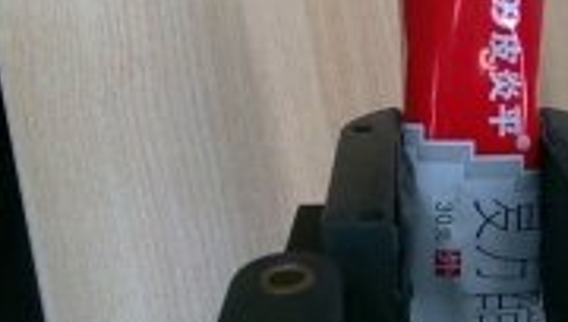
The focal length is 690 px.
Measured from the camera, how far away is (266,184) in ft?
0.625

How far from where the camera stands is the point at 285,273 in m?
0.074

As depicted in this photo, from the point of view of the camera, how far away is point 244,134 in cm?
19.1

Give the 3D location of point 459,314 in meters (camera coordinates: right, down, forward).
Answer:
(0.022, 0.020, 0.087)

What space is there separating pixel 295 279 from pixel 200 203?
12.0 centimetres

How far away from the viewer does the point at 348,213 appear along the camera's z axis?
0.076 metres

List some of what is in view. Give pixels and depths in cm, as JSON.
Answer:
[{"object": "tube", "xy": [471, 55], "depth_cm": 8.3}]

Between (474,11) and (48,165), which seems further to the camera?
(48,165)

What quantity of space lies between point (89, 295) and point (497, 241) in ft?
0.437

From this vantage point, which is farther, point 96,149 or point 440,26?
point 96,149

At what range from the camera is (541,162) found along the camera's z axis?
8.7cm

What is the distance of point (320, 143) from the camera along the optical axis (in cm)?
19.0

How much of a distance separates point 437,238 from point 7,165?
14.2 centimetres

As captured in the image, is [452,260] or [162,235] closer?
[452,260]

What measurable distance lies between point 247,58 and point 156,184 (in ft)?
0.136

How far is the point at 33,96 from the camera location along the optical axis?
0.194 meters

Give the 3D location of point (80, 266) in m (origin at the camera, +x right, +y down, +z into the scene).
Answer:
(-0.051, 0.027, 0.193)

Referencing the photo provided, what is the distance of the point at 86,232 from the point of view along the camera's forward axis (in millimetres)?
193
